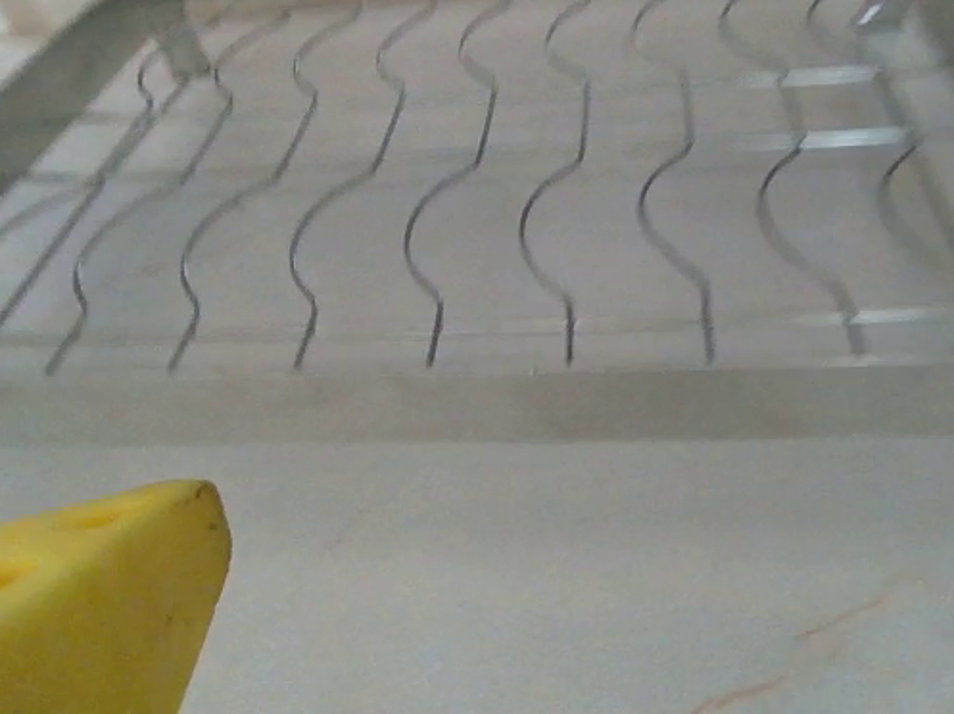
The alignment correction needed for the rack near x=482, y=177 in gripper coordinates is 4.9 centimetres left and 4.4 centimetres down.
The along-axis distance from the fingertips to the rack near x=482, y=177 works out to 23.5 centimetres.
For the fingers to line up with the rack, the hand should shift 4.9 centimetres left.
